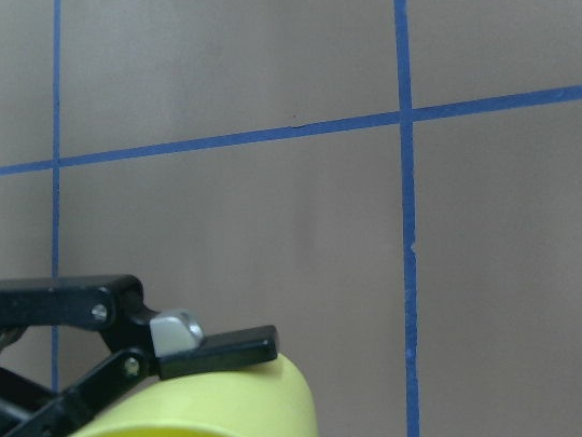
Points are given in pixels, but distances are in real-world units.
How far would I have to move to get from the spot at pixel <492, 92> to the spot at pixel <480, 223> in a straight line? 9.8 cm
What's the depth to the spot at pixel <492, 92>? 36.6 cm
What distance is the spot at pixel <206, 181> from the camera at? 47.6 cm
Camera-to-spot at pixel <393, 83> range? 40.0 cm
